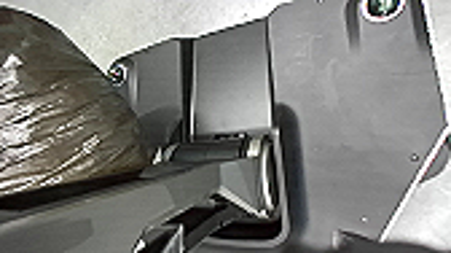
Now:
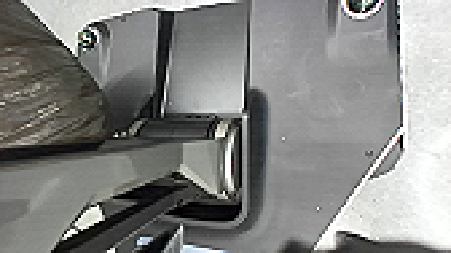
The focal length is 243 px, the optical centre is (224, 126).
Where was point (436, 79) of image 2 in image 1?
out of view
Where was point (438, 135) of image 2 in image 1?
out of view
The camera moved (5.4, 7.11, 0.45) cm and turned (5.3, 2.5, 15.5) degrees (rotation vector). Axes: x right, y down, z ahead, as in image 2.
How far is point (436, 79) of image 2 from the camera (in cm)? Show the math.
Match in image 1: out of view, so can't triangulate
Estimated depth ~ 54.1 cm
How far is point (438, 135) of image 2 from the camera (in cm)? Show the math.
Match in image 1: out of view, so can't triangulate
Estimated depth ~ 54.7 cm
